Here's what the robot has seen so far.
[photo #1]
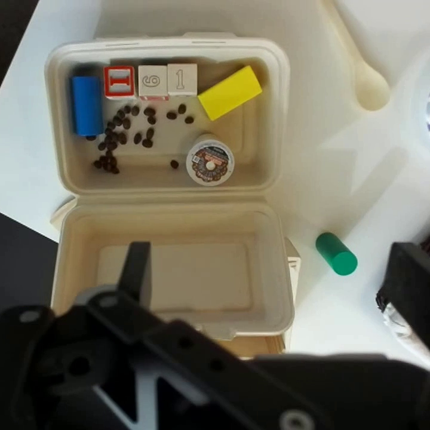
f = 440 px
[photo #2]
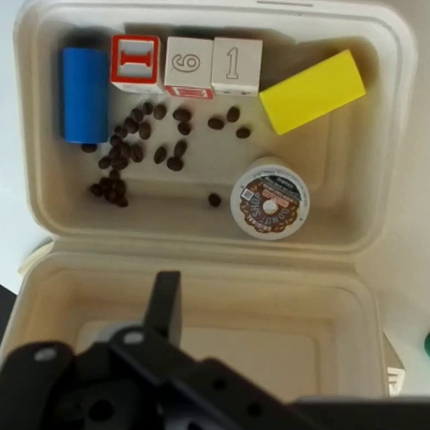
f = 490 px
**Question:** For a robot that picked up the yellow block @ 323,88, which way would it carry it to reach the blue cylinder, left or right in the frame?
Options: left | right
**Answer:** left

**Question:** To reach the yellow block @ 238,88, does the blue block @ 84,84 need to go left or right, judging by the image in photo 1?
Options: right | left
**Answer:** right

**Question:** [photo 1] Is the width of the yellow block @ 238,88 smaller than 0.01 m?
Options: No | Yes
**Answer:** No

